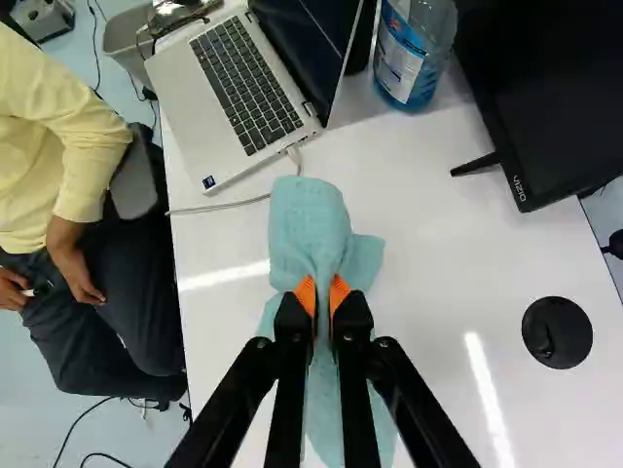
- Which one is farther, camera-wise: the tabletop at x=437, y=274 or the laptop at x=235, y=97?
- the laptop
- Does the spot at x=366, y=157 sit beyond the 200 mm mark from the camera?
- yes
- how far apart the spot at x=422, y=321 and the tabletop at x=437, y=274
[millimetres]
- about 66 mm
- Tell me the distance from the viewpoint to the spot at x=158, y=381. [millimetres]
- about 831 mm
